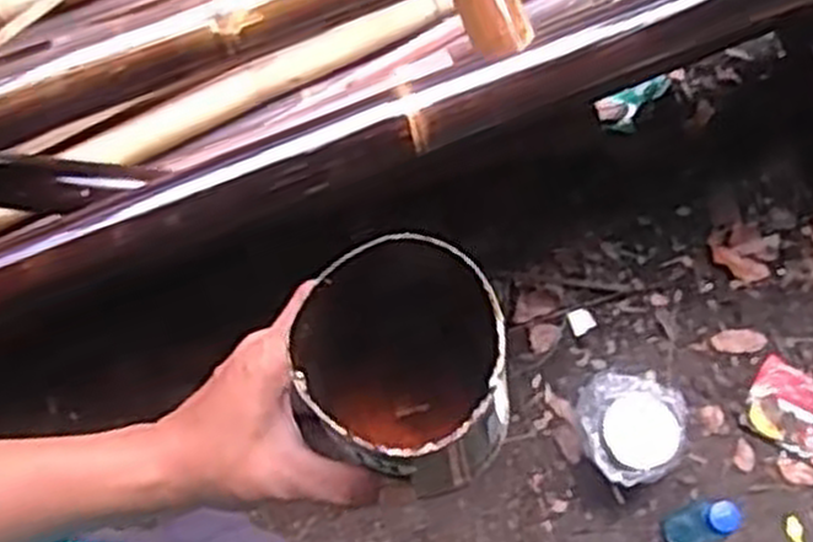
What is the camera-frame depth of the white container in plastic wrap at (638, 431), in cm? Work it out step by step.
Opposite edges: (630, 373), (630, 490)
Actual size parallel to the image plane: about 17.4 cm
Size in pixels = 490 - 373 = 117 px
Focal length: about 980 px
Depth = focal length * actual size / size in pixels = 980 * 17.4 / 117 = 145.7 cm
